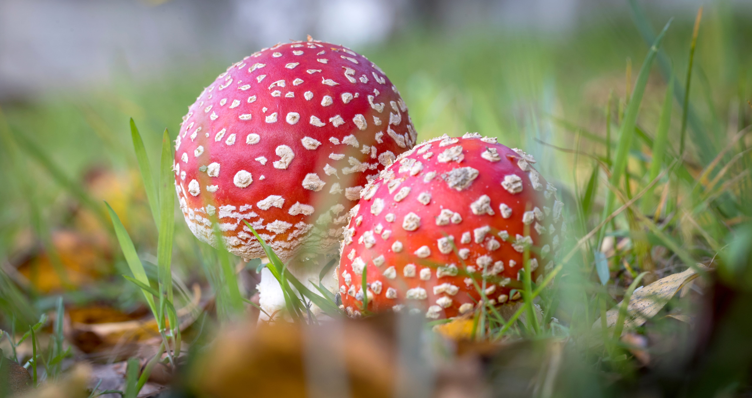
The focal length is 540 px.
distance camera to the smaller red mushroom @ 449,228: 129 mm
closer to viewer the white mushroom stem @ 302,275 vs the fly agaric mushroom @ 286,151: the fly agaric mushroom
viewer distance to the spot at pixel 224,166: 155 mm
